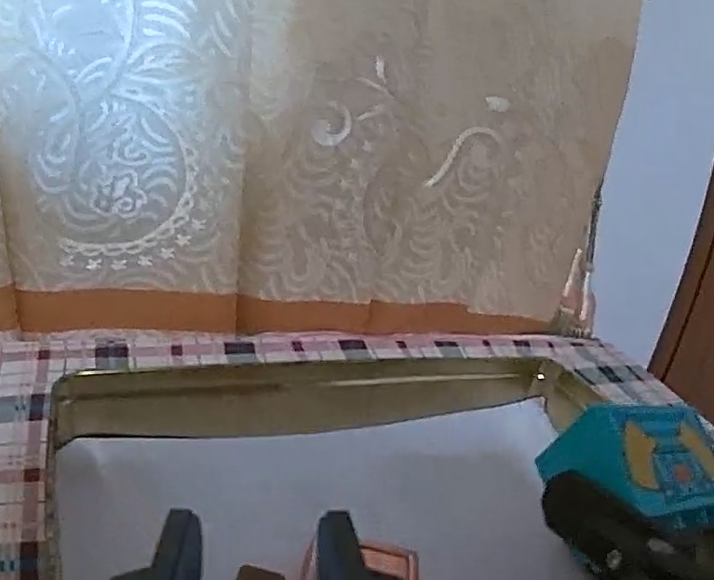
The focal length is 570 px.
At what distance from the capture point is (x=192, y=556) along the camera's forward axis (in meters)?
0.10

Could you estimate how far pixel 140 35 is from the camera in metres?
0.28

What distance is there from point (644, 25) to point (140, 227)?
0.55 m

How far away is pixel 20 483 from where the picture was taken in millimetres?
210

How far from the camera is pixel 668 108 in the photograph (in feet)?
1.90

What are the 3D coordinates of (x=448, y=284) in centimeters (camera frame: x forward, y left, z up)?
(45.0, -7.3, 0.6)

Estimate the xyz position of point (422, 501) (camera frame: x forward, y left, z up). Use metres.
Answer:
(0.259, -0.033, -0.100)

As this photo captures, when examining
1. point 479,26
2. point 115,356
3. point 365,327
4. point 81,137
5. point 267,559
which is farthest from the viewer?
point 365,327

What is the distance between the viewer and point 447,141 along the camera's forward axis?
38.9cm

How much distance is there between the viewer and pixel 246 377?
0.26 metres

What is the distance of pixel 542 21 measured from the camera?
371 millimetres

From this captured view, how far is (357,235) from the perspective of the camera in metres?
0.40

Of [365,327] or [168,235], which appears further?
[365,327]

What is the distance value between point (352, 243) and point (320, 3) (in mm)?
167

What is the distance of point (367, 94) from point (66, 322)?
0.25 m

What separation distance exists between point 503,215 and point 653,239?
1.090 ft

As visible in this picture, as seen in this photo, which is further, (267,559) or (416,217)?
(416,217)

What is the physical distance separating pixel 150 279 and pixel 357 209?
146 mm

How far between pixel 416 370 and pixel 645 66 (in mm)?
471

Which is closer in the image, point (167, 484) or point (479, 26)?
point (167, 484)

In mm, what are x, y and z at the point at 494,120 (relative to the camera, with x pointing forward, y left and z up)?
(393, -102, 124)

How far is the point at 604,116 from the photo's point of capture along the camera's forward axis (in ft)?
1.44

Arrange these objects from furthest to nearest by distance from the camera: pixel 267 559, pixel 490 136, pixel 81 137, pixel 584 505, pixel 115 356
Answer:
pixel 490 136 → pixel 115 356 → pixel 81 137 → pixel 267 559 → pixel 584 505
